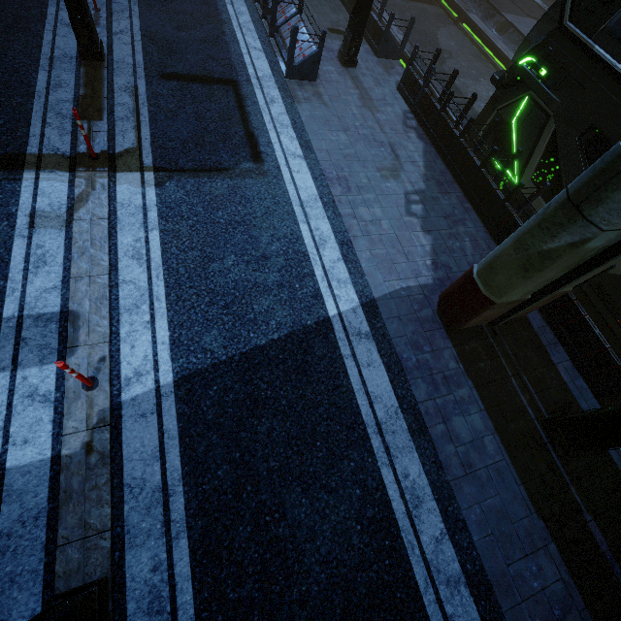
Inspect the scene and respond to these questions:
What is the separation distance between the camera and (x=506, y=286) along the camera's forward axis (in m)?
5.06

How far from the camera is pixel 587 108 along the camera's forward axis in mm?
6957

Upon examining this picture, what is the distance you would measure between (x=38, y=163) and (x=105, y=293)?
3338 millimetres

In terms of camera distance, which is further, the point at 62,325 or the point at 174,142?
the point at 174,142

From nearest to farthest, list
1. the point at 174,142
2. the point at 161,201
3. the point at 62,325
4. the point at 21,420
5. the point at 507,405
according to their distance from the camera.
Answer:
1. the point at 21,420
2. the point at 62,325
3. the point at 507,405
4. the point at 161,201
5. the point at 174,142

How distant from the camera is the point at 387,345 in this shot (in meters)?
5.87

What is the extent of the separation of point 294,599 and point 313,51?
1227 centimetres

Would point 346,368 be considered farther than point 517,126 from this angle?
No

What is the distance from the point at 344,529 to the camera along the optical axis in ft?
14.2

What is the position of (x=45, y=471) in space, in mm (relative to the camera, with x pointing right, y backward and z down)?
(-3367, -3939, 2037)

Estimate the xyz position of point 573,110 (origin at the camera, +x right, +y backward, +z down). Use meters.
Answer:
(6.10, -7.19, -4.64)

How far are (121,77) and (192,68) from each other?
6.21 feet

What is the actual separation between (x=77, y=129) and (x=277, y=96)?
5.16 metres

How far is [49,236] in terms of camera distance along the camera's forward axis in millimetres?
5387

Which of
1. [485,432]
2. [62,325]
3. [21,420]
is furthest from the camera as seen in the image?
[485,432]

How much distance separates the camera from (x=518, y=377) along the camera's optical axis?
20.3 ft

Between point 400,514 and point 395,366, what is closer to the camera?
point 400,514

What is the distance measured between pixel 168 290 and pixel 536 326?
7.72 m

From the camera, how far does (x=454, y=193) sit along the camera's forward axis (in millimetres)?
8609

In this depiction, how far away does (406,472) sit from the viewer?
16.0ft

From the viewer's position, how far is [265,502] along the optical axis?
428 cm

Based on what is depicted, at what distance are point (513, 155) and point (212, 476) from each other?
9918 millimetres

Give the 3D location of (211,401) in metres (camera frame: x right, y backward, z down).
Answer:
(-1.51, -4.73, 1.38)
